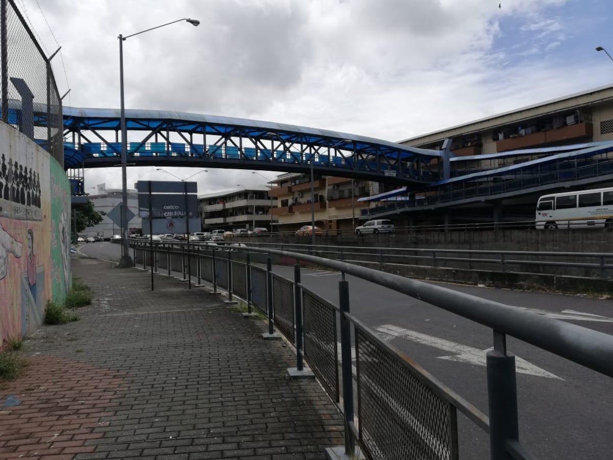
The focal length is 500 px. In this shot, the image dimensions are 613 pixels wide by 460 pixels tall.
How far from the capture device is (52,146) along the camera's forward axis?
31.2ft

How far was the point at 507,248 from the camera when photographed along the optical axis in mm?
27172

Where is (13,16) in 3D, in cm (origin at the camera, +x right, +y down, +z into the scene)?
(-386, -281, 658)

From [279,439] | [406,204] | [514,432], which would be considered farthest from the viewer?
[406,204]

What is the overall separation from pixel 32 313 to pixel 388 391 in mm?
6381

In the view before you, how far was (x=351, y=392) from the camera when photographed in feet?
10.8

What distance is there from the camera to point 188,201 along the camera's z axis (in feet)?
47.5

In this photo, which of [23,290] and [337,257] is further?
[337,257]

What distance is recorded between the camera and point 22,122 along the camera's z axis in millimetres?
7051

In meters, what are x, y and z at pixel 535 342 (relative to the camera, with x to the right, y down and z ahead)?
(0.58, 0.28, 1.26)

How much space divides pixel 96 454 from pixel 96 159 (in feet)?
122

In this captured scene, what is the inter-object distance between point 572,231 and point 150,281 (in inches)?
761

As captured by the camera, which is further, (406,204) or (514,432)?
(406,204)

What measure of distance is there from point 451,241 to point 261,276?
2520 cm

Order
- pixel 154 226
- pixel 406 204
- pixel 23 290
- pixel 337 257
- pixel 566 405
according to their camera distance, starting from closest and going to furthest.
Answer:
pixel 566 405, pixel 23 290, pixel 154 226, pixel 337 257, pixel 406 204

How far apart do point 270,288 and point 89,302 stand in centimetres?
572

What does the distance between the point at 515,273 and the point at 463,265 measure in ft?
30.9

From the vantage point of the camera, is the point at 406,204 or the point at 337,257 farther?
the point at 406,204

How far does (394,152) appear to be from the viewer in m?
54.8

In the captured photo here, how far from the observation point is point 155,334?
730cm

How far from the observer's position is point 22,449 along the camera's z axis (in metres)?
3.48

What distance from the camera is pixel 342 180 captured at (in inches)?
2815

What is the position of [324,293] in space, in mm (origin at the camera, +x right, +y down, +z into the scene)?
(183, 638, 5043)
